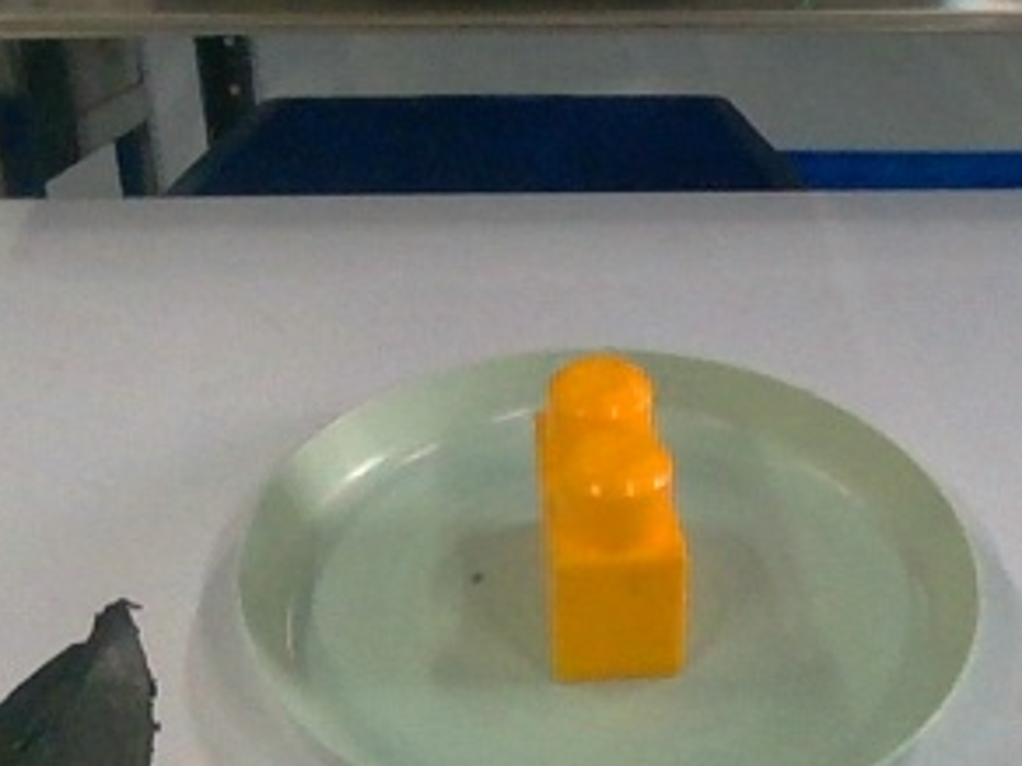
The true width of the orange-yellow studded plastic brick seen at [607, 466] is 2.8cm.
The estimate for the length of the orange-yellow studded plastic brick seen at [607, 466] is 7.3cm.
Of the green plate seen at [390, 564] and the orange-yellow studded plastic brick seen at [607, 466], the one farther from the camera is the green plate.
